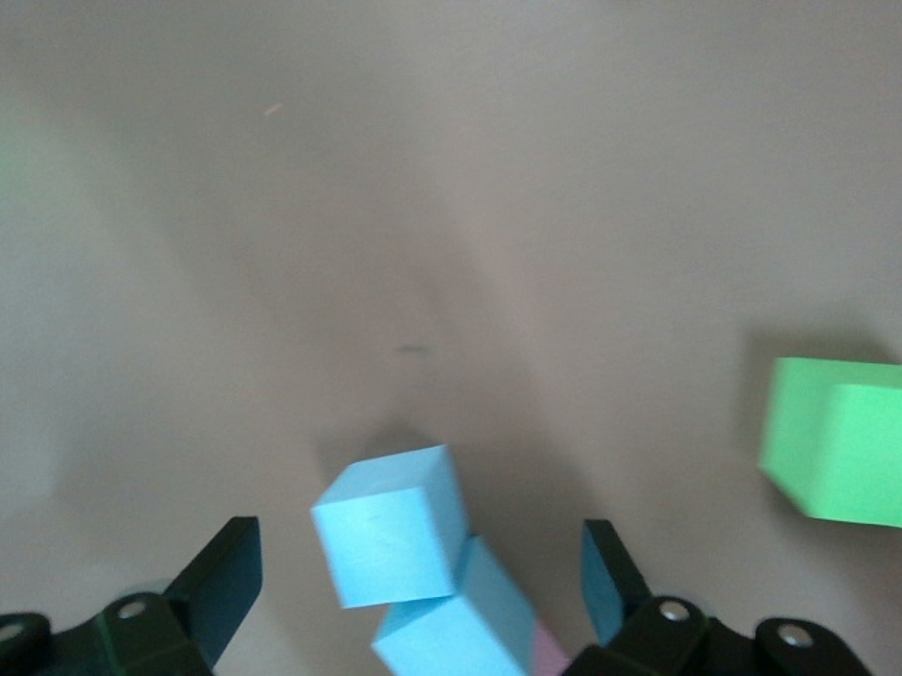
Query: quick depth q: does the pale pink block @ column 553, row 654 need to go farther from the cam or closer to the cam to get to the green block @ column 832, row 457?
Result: closer
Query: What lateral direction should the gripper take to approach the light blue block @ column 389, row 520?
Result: left
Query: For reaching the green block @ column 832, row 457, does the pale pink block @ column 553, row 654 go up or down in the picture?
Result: up
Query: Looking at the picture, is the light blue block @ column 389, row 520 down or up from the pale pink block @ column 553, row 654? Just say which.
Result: up
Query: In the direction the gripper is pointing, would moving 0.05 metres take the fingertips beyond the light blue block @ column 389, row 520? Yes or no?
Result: no
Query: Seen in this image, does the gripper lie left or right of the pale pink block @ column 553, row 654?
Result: left
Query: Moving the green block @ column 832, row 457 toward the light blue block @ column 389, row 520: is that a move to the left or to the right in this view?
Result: left
